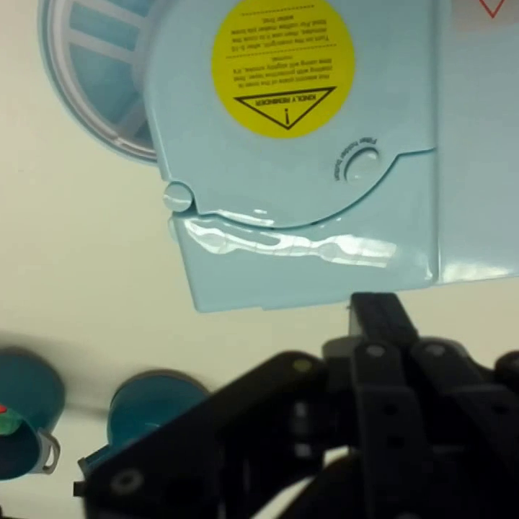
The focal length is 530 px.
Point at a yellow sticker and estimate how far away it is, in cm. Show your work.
Pixel: (282, 60)
Edges: (212, 69), (354, 69)
Span in the image = 354 - 212 = 142 px
Physical span: about 6.4 cm
Depth = focal length * physical span / span in the image = 530 * 6.4 / 142 = 23.9 cm
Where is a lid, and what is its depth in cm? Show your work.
Pixel: (292, 116)
Edges: (148, 114), (434, 114)
Span in the image = 434 - 148 = 286 px
Physical span: about 13.5 cm
Depth = focal length * physical span / span in the image = 530 * 13.5 / 286 = 25.0 cm
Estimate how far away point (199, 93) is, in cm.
24.5
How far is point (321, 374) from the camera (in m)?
0.12
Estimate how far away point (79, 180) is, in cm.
48.6
